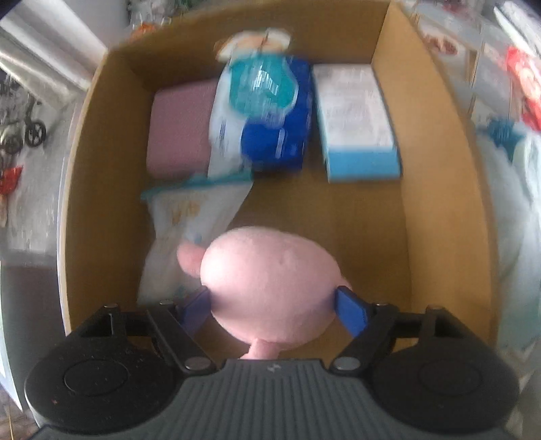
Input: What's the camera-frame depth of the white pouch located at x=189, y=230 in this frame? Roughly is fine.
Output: about 21 cm
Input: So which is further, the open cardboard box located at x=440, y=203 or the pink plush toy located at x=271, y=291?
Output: the open cardboard box
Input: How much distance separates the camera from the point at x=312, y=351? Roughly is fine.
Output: about 21 cm
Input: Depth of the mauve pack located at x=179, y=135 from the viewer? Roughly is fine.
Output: about 22 cm
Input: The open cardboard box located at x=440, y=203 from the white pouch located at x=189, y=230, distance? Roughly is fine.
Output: about 20 cm
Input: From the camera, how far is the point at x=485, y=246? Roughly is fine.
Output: about 11 cm
